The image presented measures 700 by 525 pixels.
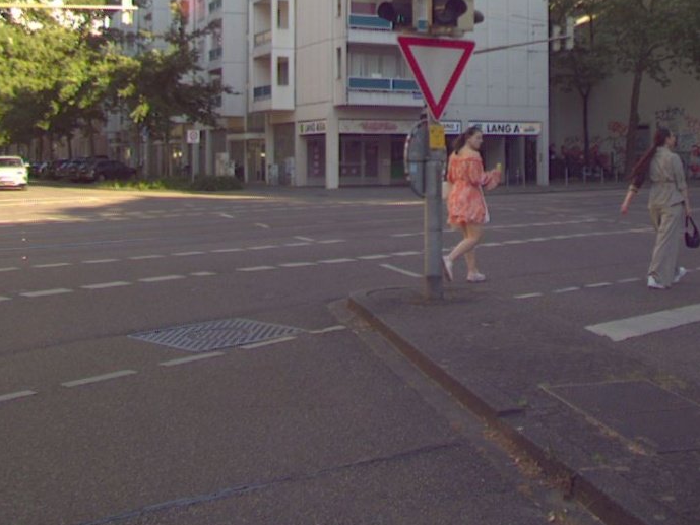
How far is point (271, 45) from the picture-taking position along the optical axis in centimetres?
4912

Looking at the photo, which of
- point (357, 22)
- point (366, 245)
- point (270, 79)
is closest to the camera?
point (366, 245)

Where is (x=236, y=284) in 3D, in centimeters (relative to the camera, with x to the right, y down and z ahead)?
(-120, 22, 1100)

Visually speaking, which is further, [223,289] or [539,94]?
[539,94]

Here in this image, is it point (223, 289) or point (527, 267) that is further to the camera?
point (527, 267)

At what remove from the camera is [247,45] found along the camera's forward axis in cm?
5248

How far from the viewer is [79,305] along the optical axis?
9903mm

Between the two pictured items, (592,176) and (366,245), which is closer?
(366,245)

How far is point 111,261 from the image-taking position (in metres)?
13.8

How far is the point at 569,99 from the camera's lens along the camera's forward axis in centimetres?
6625

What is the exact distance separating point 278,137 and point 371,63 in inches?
316

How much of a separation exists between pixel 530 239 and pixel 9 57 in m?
47.2

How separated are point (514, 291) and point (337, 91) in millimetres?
35469

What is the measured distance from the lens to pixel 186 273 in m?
12.2

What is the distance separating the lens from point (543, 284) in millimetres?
11264

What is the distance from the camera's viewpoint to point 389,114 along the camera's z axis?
4705cm

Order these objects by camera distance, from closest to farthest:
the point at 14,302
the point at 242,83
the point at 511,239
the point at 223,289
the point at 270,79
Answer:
the point at 14,302 → the point at 223,289 → the point at 511,239 → the point at 270,79 → the point at 242,83

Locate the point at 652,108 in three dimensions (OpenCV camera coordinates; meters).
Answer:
(19.07, -9.38, 62.18)

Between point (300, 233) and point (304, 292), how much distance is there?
9.45 m

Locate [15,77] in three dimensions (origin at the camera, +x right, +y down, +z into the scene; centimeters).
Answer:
(-1779, -963, 5438)

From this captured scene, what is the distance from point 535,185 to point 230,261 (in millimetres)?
48716

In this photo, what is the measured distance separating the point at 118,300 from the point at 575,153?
59258 mm

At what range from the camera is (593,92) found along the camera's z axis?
6495cm
